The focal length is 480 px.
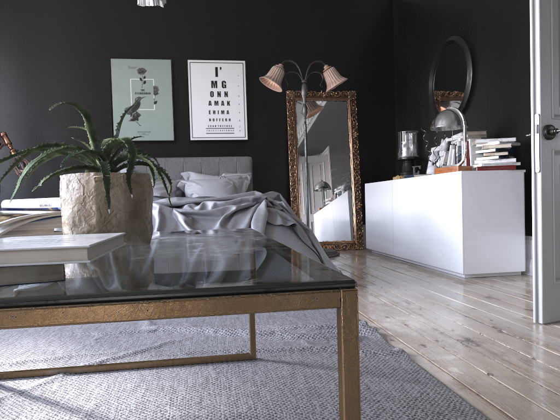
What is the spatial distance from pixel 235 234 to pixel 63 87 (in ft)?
18.2

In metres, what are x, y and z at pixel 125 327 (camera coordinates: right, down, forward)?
(-0.85, 0.60, 2.68)

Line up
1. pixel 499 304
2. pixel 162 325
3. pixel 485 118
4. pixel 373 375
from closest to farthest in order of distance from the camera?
pixel 373 375, pixel 162 325, pixel 499 304, pixel 485 118

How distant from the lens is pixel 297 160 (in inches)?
258

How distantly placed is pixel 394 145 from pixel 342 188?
3.34ft

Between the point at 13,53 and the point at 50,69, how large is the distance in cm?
47

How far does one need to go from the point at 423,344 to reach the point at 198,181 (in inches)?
163

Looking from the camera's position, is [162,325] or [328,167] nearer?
[162,325]

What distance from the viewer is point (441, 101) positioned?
5.48 metres

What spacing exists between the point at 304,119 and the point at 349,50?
150 centimetres

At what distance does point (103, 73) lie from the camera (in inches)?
246

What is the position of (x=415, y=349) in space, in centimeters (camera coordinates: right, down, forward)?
(60, 58, 215)

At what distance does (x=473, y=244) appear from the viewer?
3.95m

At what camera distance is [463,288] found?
3.57 m

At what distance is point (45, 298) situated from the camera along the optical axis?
0.58m

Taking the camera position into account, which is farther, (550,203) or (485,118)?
(485,118)

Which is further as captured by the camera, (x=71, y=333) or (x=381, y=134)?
(x=381, y=134)

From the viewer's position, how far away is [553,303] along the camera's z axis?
2.53 metres

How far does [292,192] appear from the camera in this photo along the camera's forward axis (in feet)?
21.4

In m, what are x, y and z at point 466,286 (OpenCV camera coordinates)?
(1.40, 0.50, 3.65)

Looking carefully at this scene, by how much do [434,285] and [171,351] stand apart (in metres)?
2.26

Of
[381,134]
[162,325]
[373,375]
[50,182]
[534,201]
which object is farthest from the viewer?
[381,134]

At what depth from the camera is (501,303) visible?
9.91 feet
